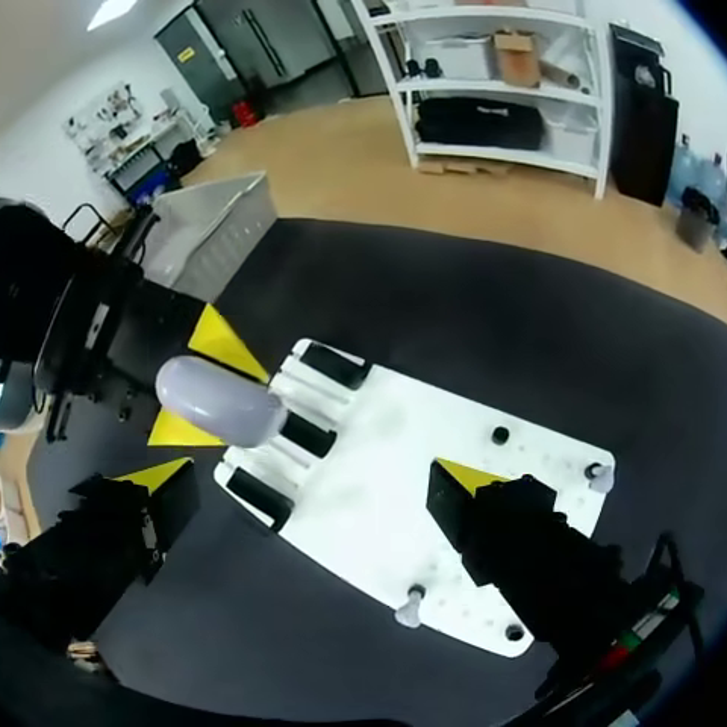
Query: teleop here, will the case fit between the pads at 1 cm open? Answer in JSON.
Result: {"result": false}
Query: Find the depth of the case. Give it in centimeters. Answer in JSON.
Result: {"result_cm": 10.9}
